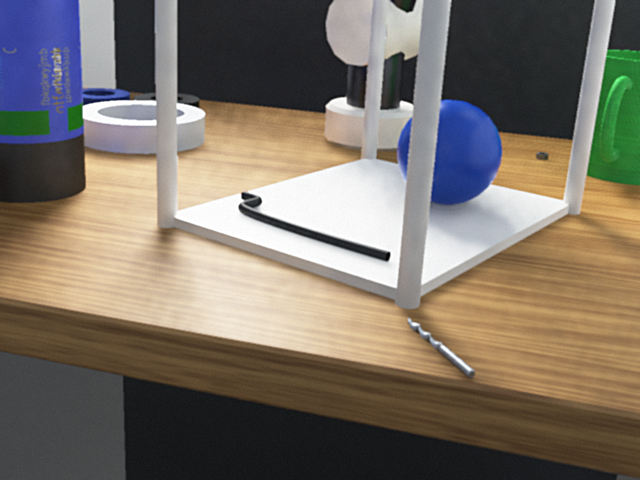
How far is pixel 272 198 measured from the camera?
567mm

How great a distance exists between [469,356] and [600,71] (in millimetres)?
278

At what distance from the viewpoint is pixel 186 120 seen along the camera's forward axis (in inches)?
28.01

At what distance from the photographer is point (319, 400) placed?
0.372 metres

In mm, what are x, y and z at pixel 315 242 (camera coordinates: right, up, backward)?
(-3, -1, -487)

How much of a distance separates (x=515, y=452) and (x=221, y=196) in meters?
0.305

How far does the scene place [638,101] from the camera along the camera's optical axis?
2.175 ft

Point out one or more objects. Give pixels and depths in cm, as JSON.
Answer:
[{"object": "mug", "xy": [626, 135], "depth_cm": 67.3}]

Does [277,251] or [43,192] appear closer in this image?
[277,251]

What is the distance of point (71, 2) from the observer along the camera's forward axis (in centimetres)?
53.4

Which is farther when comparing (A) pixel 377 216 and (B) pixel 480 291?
(A) pixel 377 216

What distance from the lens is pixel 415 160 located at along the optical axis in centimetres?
39.6

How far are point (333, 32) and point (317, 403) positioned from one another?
1.461ft

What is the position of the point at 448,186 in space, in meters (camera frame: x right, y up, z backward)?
(0.084, 0.035, -0.544)

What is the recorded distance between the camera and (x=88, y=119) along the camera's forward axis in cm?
69.4

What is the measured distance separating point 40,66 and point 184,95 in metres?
0.333

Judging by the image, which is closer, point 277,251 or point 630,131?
point 277,251

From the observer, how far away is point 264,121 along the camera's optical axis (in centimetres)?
84.6
